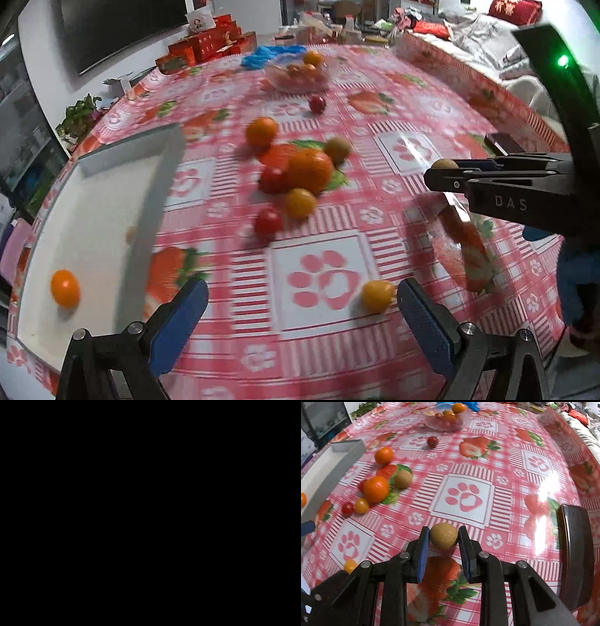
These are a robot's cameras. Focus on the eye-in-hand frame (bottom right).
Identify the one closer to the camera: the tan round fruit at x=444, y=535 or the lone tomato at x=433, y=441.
The tan round fruit

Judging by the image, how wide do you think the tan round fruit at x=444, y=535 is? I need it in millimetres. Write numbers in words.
Twenty-four millimetres

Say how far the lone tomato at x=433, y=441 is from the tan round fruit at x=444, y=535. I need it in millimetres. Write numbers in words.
One hundred eighty-nine millimetres

